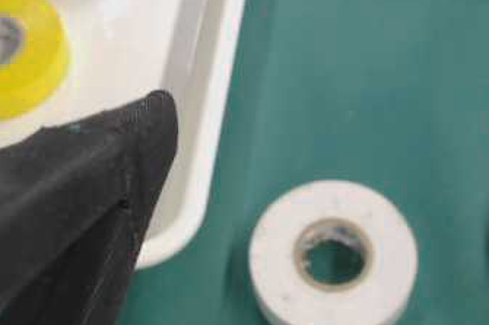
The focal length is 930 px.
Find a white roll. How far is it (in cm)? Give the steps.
Pixel: (323, 316)
Opposite edges: (250, 265), (416, 265)
Apparent size = 416 − 250 = 166 px
Actual size ≈ 7.5 cm
Distance = focal length × actual size ÷ apparent size = 930 × 7.5 ÷ 166 = 42.0 cm
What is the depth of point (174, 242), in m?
0.396
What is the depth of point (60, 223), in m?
0.117
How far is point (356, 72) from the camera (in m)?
0.499
